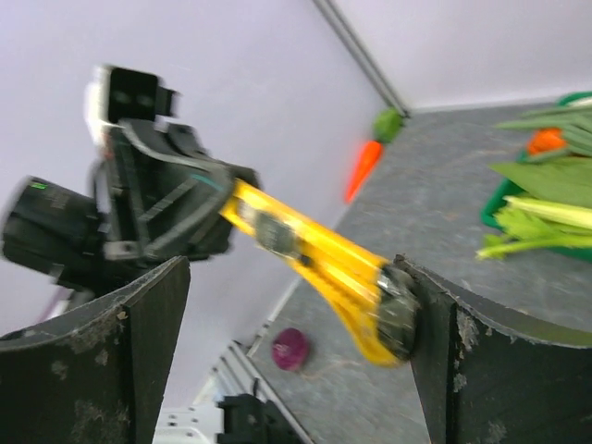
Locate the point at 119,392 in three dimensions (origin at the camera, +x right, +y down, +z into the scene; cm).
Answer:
(-4.4, 4.3, 9.1)

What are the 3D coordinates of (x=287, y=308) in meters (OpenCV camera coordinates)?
(-0.016, 0.188, 0.793)

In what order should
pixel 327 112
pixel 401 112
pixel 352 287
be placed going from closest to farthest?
pixel 352 287 → pixel 327 112 → pixel 401 112

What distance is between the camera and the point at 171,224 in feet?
0.724

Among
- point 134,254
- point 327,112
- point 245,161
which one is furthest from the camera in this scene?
point 327,112

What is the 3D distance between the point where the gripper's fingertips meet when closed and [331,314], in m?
0.571

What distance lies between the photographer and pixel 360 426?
1.723 feet

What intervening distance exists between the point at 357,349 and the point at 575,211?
0.371 meters

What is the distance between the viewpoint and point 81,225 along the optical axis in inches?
10.79

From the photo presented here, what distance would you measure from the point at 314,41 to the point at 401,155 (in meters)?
0.328

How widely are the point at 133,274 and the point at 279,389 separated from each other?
475mm

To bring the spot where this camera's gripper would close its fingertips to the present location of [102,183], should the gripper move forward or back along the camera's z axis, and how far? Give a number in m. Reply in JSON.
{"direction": "forward", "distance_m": 0.106}

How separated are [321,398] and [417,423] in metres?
0.172

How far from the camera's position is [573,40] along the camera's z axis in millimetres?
555

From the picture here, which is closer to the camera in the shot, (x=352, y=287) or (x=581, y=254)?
(x=352, y=287)

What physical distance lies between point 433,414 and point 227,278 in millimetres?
747

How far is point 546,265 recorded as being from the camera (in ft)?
1.578

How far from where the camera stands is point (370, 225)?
0.769 m

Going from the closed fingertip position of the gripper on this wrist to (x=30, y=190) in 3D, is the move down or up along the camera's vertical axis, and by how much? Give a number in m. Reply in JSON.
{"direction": "up", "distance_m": 0.042}

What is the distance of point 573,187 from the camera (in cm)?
42.2

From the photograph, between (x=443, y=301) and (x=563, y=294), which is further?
(x=563, y=294)

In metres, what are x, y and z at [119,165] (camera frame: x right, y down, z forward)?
(-0.114, -0.038, 0.236)

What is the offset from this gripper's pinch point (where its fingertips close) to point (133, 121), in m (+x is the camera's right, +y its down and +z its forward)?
(-0.107, -0.087, 0.095)

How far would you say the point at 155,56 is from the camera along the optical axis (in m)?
0.664

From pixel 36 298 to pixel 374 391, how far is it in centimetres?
59.9

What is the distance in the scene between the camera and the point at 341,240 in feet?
0.434

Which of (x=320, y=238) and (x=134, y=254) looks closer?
(x=320, y=238)
